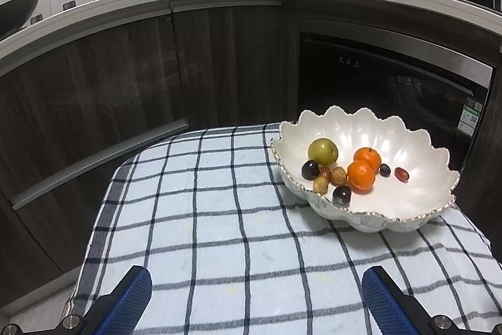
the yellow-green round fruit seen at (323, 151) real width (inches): 1.9
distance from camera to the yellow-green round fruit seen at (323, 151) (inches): 15.0
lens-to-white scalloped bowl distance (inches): 13.2
